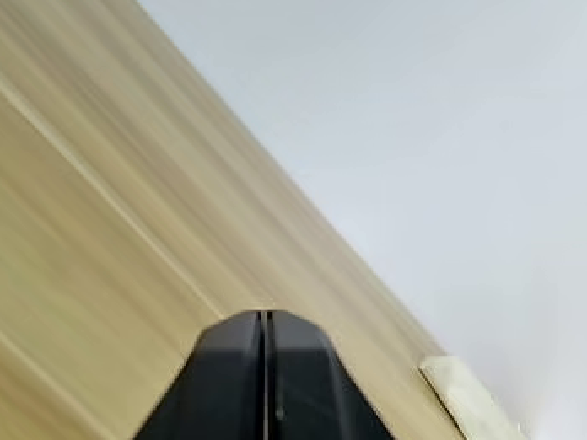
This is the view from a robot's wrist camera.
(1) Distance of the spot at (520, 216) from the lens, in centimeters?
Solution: About 67.1cm from the camera.
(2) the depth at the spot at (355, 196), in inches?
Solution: It's roughly 25.5in from the lens.
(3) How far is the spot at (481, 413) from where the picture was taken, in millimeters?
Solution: The depth is 545mm.
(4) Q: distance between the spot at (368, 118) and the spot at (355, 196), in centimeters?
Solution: About 9.0cm apart.
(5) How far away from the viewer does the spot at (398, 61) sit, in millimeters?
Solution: It's roughly 605mm from the lens.
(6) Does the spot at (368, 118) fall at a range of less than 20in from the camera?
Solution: no
